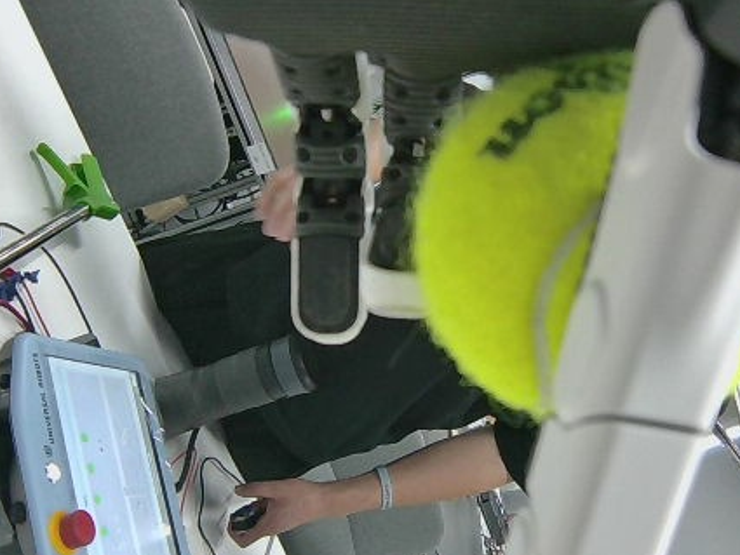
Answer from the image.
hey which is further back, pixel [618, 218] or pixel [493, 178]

Pixel [493, 178]

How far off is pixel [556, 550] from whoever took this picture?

~8.8 cm

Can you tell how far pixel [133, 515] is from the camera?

~72.1 cm

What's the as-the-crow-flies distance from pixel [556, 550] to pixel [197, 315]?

~107.4 cm

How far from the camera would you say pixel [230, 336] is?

~112.9 cm

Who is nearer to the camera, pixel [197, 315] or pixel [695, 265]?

Pixel [695, 265]

